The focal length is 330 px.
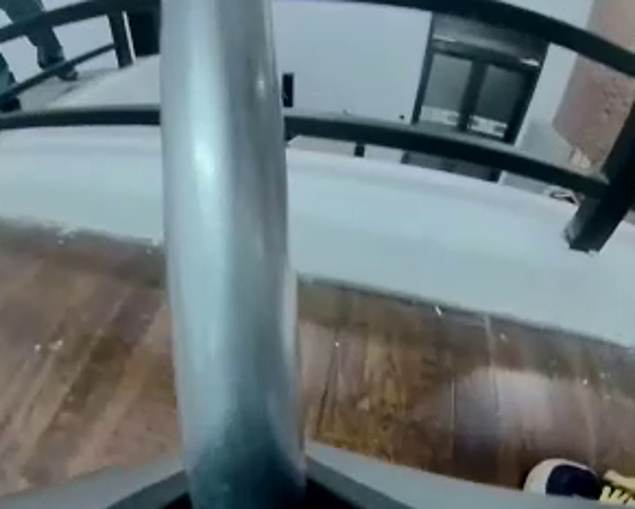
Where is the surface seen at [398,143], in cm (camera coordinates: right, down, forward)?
(10.7, -14.6, 43.1)

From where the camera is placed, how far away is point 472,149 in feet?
1.389

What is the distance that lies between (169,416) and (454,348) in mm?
397

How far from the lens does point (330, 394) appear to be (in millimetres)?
392

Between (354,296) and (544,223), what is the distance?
34.3 cm

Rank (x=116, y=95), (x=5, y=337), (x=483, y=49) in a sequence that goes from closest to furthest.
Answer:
(x=5, y=337), (x=116, y=95), (x=483, y=49)

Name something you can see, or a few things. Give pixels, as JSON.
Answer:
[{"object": "pole", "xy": [228, 171]}]

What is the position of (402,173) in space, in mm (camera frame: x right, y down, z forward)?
(148, -140, 574)

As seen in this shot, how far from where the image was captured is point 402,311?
50.3 cm

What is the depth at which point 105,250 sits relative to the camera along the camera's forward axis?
19.79 inches

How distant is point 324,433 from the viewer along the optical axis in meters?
0.352

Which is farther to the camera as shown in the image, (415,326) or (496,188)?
(496,188)

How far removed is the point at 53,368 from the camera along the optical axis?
33.1cm

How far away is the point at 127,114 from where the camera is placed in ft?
1.434

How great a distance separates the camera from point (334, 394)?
392mm

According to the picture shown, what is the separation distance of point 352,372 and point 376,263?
170mm

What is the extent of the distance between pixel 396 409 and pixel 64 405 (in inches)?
16.34
